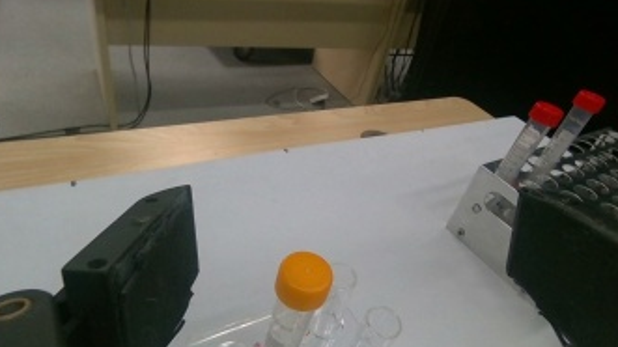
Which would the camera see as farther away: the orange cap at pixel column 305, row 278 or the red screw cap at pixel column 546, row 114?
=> The farther one is the red screw cap.
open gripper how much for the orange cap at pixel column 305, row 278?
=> Best guess: 19 millimeters.
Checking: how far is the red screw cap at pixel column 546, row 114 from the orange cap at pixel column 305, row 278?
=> Close to 250 millimeters.
